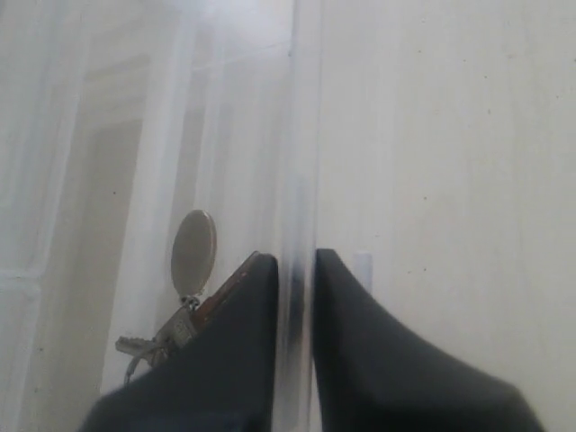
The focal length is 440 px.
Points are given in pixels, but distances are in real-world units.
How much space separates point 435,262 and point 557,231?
2.16 inches

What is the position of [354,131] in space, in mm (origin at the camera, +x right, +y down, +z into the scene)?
(42, -39, 272)

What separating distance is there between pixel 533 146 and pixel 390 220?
0.078 m

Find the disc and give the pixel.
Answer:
[194,252]

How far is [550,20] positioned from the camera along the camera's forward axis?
0.723 ft

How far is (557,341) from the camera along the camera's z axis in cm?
18.7

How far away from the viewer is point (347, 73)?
28.4 centimetres

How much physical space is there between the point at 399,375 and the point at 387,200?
0.188m

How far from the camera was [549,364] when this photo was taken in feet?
0.611

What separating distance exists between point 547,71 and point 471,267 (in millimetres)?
101

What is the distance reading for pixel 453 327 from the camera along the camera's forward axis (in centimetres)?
21.1

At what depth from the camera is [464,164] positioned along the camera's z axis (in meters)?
0.227

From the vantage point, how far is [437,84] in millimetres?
248

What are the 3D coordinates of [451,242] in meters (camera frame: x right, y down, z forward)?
(0.082, 0.023, 0.221)

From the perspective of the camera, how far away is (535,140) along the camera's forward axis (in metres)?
0.211
